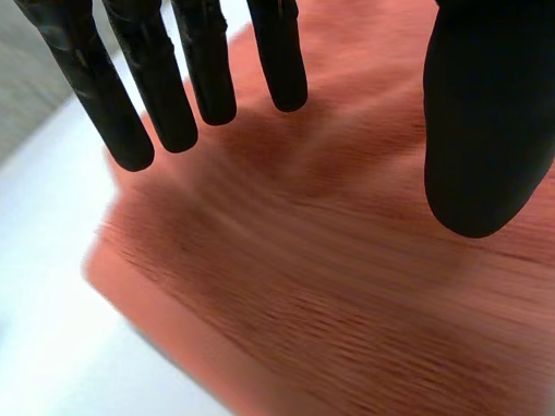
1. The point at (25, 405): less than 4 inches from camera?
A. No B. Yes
A.
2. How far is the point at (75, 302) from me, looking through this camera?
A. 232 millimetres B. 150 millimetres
A.
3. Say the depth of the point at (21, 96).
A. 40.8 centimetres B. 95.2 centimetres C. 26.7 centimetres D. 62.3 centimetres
D.
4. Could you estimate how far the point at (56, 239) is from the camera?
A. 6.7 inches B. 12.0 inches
B.
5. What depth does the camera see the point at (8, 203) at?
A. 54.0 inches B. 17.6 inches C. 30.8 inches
B.
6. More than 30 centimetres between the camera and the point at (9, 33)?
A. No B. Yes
B.
